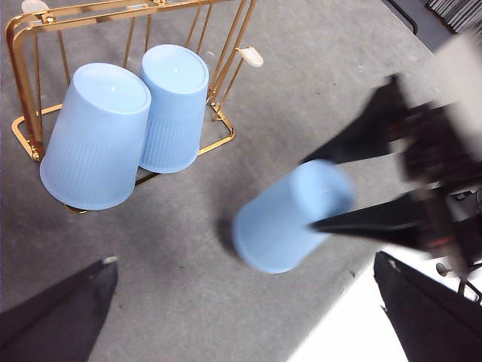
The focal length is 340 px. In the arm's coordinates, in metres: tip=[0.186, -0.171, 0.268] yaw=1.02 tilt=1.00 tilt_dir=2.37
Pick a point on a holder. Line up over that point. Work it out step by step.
Holder: pixel (23, 31)
Going straight down, the gripper lands at: (160, 359)
Offset right in the image ≈ -0.134 m
Offset up in the image ≈ 0.161 m
Image right, in the arm's axes = (cos(yaw), sin(yaw)) = (cos(1.02), sin(1.02)) = (0.523, 0.852)
Image up, in the arm's axes = (-sin(yaw), cos(yaw)) = (-0.852, 0.523)
Move = offset right · image right + offset up · image up = -0.134 · (0.523, 0.852) + 0.161 · (-0.852, 0.523) = (-0.207, -0.030) m
New position = tip + move = (0.186, -0.171) + (-0.207, -0.030) = (-0.021, -0.201) m
Length of the move = √((-0.207)² + (-0.030)²) = 0.209 m
Lined up before moving (within 0.02 m)? 0.209 ≥ 0.02, so no
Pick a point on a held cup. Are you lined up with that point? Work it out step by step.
Held cup: pixel (286, 219)
Going straight down, the gripper lands at: (160, 359)
Offset right in the image ≈ 0.074 m
Offset up in the image ≈ 0.090 m
Image right, in the arm's axes = (cos(yaw), sin(yaw)) = (cos(1.02), sin(1.02)) = (0.523, 0.852)
Image up, in the arm's axes = (-sin(yaw), cos(yaw)) = (-0.852, 0.523)
Move = offset right · image right + offset up · image up = 0.074 · (0.523, 0.852) + 0.090 · (-0.852, 0.523) = (-0.038, 0.110) m
New position = tip + move = (0.186, -0.171) + (-0.038, 0.110) = (0.148, -0.061) m
Length of the move = √((-0.038)² + 0.110²) = 0.116 m
Lined up (within 0.02 m)? 0.116 ≥ 0.02, so no
